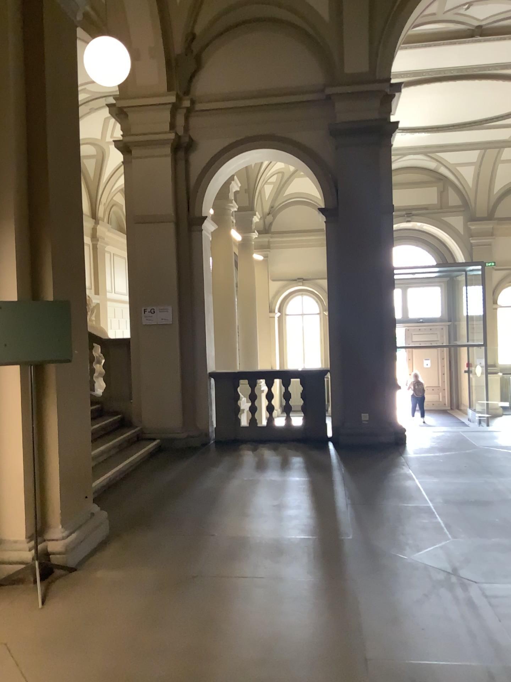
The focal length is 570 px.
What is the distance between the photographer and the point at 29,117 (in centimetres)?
383

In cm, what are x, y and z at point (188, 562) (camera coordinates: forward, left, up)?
(381, 44, -154)

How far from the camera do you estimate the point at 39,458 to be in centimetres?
376

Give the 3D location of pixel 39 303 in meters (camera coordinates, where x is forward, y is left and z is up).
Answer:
(3.66, 1.39, 0.19)

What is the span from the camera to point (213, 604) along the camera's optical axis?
10.6 feet

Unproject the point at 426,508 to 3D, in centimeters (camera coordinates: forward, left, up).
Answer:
(468, -142, -145)

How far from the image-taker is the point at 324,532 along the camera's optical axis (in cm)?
425

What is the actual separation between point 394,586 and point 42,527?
2310mm

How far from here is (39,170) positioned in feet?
12.7

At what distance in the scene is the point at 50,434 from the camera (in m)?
3.77

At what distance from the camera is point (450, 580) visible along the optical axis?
3.43m

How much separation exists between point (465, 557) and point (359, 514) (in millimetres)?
1020

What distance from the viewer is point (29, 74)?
12.6 feet

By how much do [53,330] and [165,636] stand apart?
75.8 inches

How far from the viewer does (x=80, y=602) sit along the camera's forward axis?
10.8 feet

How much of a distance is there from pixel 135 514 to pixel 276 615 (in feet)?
6.65
